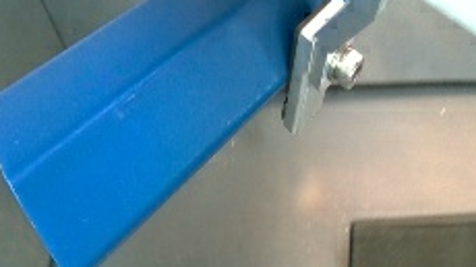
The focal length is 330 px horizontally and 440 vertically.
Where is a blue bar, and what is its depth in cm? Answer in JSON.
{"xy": [90, 143], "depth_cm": 9.4}
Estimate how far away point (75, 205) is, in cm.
9.5
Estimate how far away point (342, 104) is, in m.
0.309
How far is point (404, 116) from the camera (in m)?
0.304
